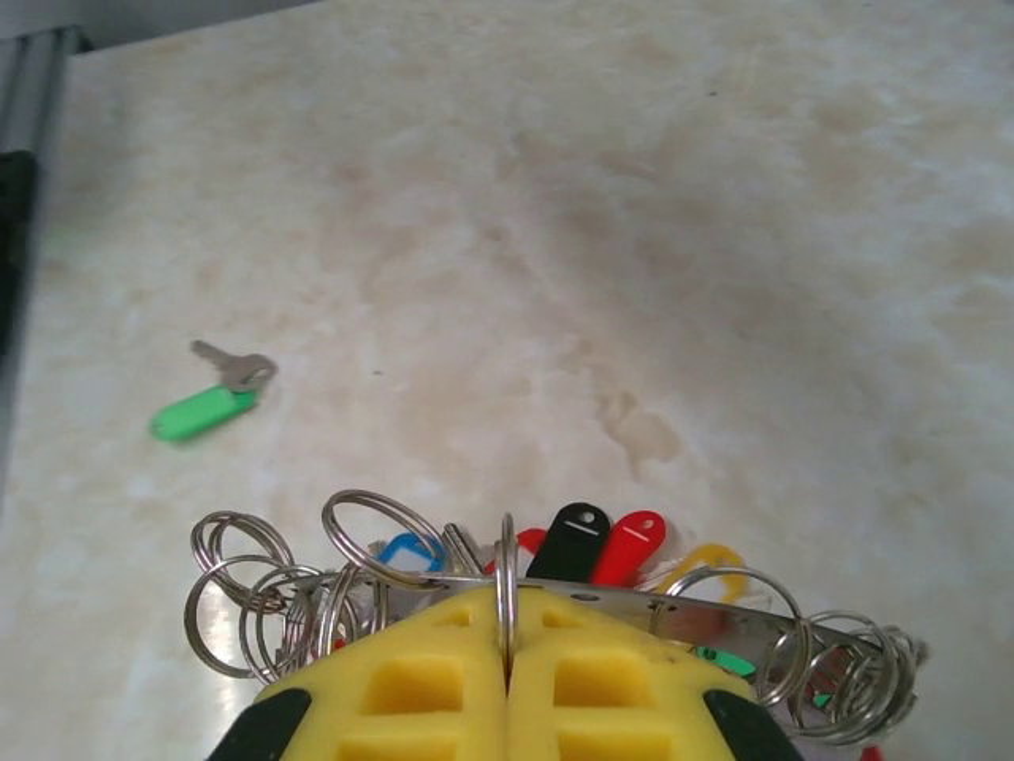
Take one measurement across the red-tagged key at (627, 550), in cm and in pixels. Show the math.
Actual span ≈ 1.5 cm
Edges: (609, 537), (644, 563)
Span in pixels = √((644 - 609)² + (563 - 537)²) = 44 px
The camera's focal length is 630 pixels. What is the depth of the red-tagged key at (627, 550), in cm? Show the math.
Distance from the camera = focal length · actual span / span in pixels = 630 · 1.5 / 44 = 21.5 cm
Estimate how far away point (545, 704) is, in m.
0.06
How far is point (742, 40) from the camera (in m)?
0.46
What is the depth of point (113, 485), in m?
0.28
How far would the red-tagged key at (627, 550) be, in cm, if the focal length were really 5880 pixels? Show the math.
Distance from the camera = focal length · actual span / span in pixels = 5880 · 1.5 / 44 = 200.5 cm
